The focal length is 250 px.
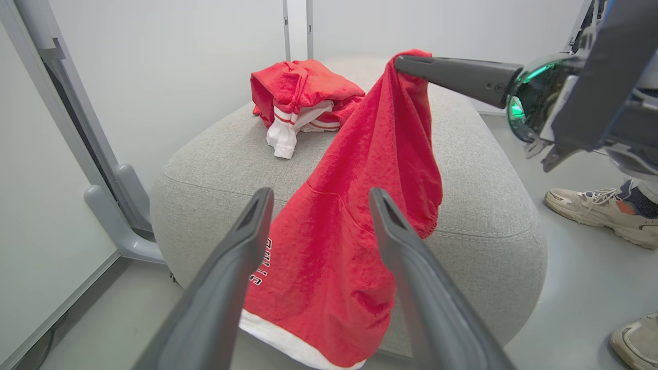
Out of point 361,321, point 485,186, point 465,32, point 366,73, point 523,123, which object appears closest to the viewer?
point 523,123

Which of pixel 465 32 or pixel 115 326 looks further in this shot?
pixel 465 32

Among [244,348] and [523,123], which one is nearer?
[523,123]

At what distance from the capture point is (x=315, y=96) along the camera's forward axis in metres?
0.31

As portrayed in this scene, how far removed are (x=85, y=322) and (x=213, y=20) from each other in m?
0.85

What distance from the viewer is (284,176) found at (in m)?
0.32

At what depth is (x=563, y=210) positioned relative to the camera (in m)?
0.77

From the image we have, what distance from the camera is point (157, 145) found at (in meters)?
0.64

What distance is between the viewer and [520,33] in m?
1.04

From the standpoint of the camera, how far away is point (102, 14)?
1.508 feet

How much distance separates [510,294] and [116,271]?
30.99 inches

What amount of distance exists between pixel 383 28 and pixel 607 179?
3.748ft

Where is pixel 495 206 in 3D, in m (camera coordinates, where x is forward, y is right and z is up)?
(0.278, 0.187, -0.032)

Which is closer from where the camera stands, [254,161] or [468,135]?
[254,161]

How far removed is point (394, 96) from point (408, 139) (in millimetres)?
35

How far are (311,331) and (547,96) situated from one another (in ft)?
0.87

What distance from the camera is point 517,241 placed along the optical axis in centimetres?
25.7

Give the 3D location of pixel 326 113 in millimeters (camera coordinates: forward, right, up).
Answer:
(358, 0, 90)

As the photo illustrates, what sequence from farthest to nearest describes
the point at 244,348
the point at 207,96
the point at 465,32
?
the point at 465,32 > the point at 207,96 > the point at 244,348

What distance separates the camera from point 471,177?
0.31 metres

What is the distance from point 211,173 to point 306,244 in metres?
0.19

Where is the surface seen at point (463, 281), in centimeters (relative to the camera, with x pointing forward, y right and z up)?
(25.8, 14.1, -10.9)

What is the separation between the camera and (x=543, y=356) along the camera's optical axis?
0.44 metres
